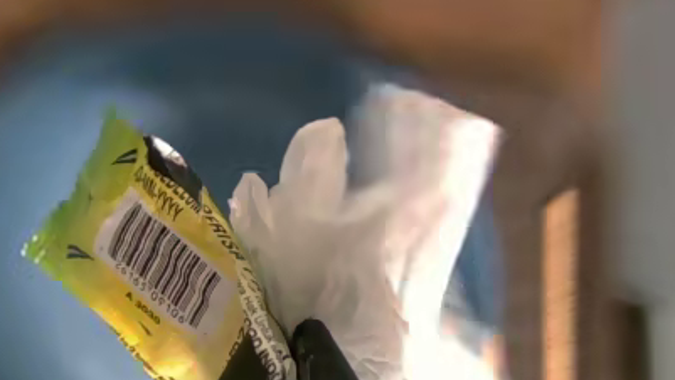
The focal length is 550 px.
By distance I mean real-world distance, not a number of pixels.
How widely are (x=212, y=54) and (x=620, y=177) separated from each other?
0.23 metres

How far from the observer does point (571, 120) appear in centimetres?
31.8

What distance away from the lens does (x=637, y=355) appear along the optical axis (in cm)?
30.0

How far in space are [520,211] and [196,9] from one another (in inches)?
7.79

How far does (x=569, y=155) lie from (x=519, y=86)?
48 millimetres

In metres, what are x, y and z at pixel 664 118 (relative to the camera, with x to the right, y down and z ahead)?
(0.163, -0.037, 0.290)

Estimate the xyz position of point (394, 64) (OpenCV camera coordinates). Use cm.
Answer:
(2.9, -6.5, 28.3)

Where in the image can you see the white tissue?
(387,237)

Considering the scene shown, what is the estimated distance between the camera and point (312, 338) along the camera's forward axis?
0.279 feet

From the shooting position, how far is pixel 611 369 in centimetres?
30.7

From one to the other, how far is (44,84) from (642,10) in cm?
30.3

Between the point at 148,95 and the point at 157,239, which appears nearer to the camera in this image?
the point at 157,239

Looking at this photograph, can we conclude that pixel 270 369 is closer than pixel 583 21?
Yes

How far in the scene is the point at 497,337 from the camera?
29.8cm

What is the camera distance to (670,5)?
287 millimetres

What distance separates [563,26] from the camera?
12.70 inches

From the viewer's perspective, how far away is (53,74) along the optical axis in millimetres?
215

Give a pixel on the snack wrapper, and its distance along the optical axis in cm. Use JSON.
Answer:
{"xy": [145, 263], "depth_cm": 12.5}
